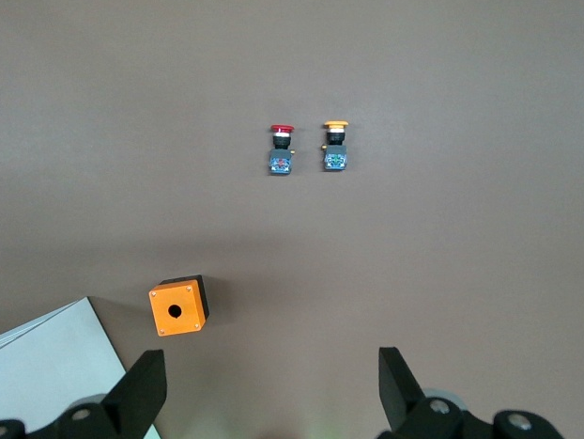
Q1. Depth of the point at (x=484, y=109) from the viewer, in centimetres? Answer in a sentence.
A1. From the viewpoint of this photo, the point at (x=484, y=109) is 59.7 cm away.

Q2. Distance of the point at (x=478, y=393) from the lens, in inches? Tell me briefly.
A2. The depth of the point at (x=478, y=393) is 26.2 in.

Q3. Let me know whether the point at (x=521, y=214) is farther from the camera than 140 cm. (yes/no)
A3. no

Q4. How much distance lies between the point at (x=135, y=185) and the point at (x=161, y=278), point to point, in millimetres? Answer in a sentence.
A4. The direct distance between the point at (x=135, y=185) and the point at (x=161, y=278) works out to 168 mm.

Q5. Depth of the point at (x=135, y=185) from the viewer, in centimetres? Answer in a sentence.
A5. Along the camera's viewing axis, the point at (x=135, y=185) is 62.3 cm out.

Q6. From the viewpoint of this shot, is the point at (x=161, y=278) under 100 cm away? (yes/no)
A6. yes

